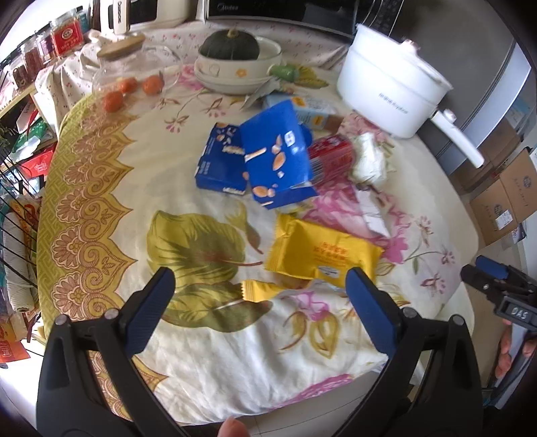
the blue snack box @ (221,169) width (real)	0.048 meters
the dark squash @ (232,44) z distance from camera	0.245 meters
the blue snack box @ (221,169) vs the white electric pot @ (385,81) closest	the blue snack box
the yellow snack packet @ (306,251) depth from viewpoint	0.201 meters
